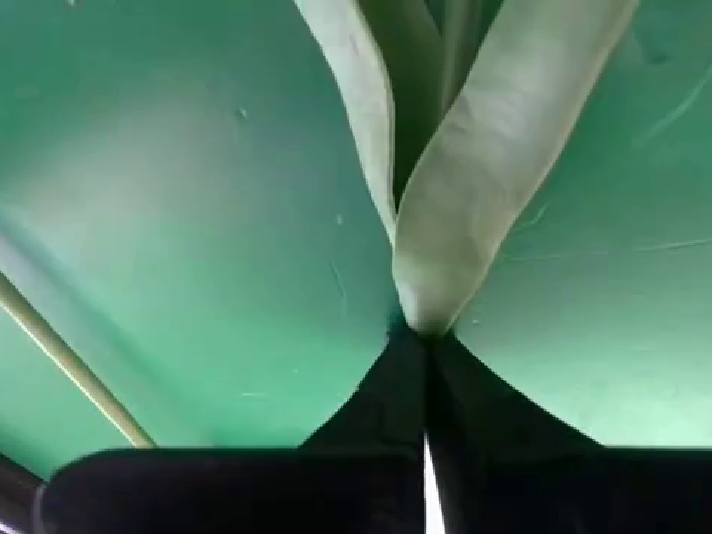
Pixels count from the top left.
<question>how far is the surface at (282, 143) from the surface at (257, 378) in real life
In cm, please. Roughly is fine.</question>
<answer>7 cm</answer>
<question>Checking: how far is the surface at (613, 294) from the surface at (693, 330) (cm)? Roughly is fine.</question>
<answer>2 cm</answer>
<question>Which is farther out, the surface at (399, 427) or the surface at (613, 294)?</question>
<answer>the surface at (613, 294)</answer>
